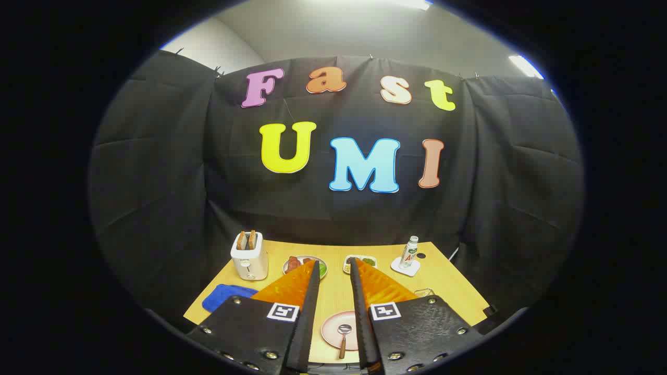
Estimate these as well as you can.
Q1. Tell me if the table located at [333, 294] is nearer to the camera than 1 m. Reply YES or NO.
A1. YES.

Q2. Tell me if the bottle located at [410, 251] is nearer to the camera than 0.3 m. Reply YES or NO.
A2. NO.

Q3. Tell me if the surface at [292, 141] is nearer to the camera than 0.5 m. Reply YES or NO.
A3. NO.

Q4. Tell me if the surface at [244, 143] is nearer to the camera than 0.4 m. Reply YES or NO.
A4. NO.

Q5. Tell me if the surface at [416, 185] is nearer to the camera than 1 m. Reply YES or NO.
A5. YES.

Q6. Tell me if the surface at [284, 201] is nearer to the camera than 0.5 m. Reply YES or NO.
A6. NO.

